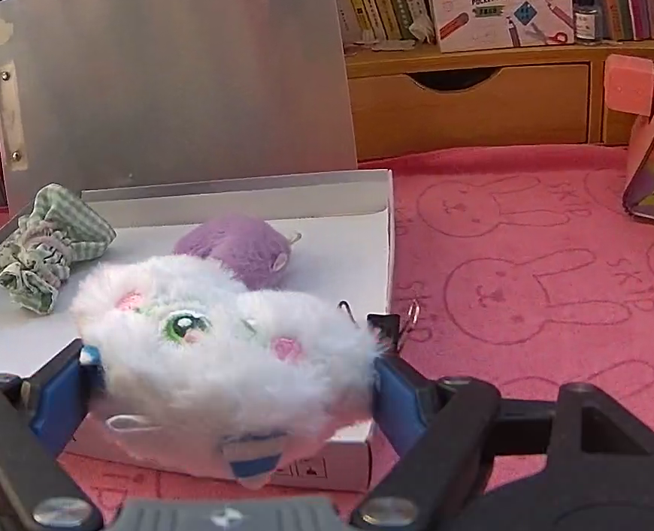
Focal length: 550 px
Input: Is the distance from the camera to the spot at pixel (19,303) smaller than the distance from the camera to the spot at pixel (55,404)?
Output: No.
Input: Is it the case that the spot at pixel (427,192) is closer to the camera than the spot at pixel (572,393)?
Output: No.
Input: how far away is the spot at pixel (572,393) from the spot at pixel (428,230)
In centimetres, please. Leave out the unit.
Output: 28.5
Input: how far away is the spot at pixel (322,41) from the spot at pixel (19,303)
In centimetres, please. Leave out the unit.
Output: 27.7
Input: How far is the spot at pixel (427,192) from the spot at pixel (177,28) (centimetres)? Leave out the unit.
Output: 22.9
